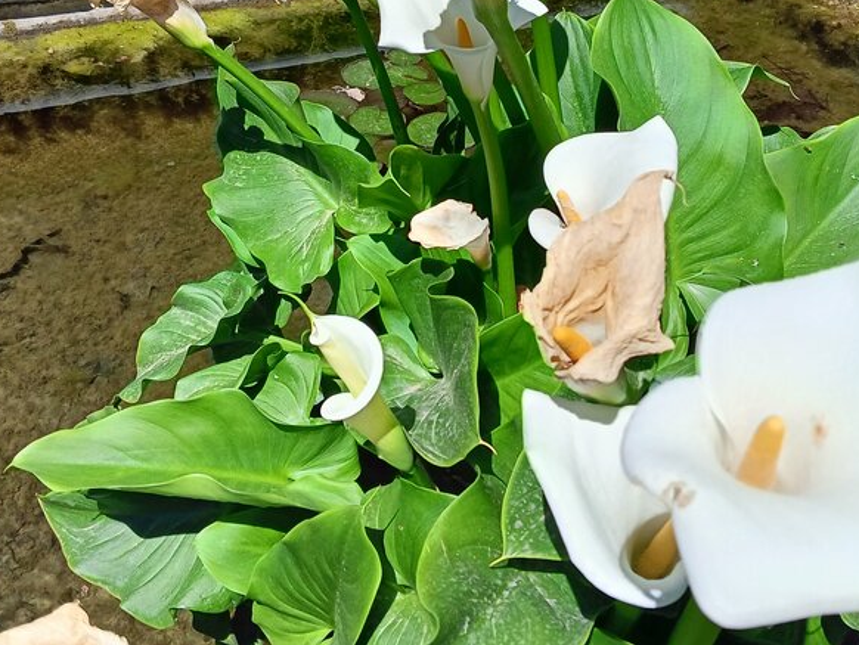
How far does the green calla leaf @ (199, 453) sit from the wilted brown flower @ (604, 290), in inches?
12.3

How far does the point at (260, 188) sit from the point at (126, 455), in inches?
10.0

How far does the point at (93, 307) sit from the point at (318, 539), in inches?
20.8

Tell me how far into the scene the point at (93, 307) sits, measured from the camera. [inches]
53.6

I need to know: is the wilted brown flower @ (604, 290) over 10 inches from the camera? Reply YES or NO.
YES

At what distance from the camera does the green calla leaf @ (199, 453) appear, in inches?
37.3

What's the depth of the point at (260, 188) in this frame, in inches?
44.4

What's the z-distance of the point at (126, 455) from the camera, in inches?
36.3

